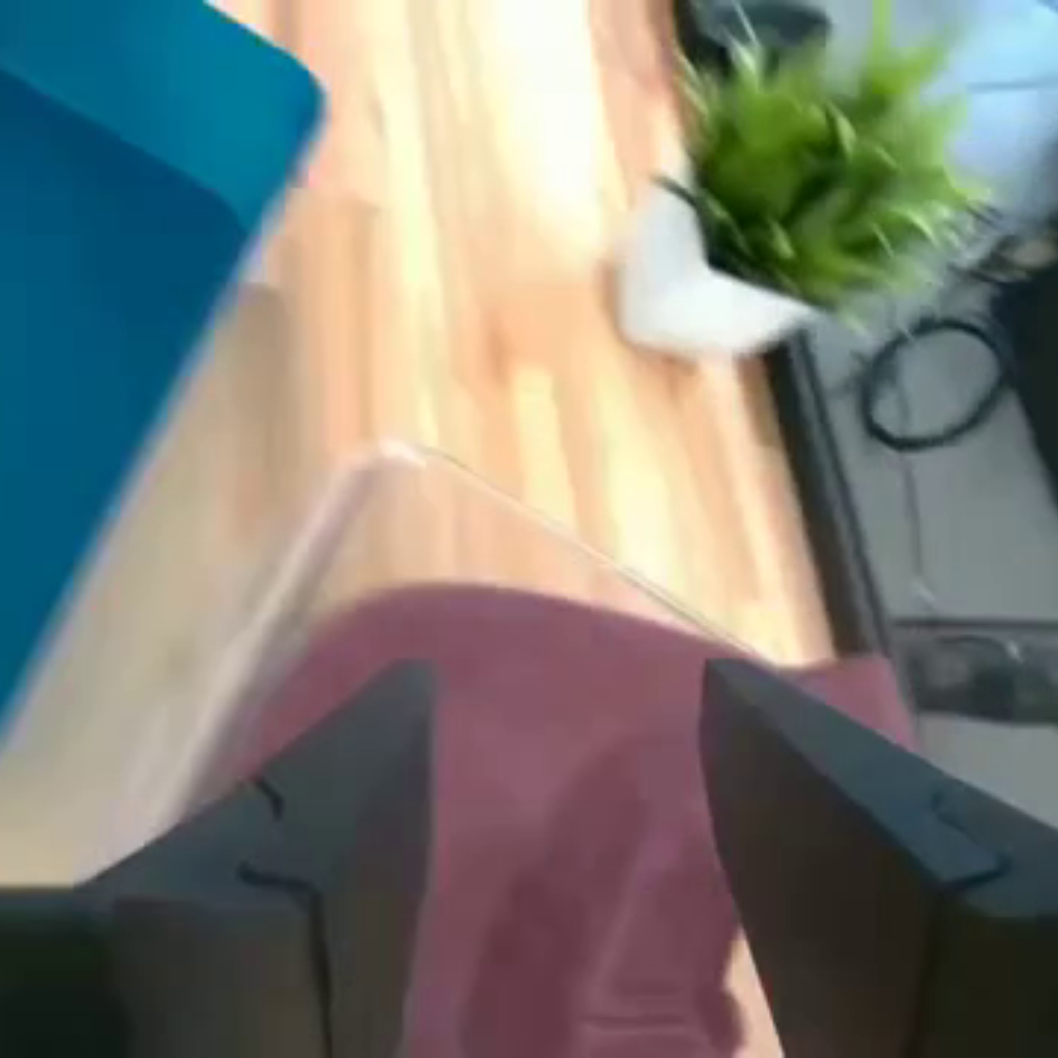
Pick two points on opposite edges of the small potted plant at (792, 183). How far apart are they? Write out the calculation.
Real span ≈ 13.8 cm
Edges: (629, 238), (952, 131)
Apparent span = √((952 − 629)² + (238 − 131)²) = 340 px
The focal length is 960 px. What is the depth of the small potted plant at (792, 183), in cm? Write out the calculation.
Depth = focal length × real span / apparent span = 960 × 13.8 / 340 = 39.0 cm
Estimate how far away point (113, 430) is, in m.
0.316
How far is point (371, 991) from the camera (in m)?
0.074
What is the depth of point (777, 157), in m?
0.358
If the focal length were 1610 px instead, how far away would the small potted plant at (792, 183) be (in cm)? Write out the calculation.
Depth = focal length × real span / apparent span = 1610 × 13.8 / 340 = 65.3 cm
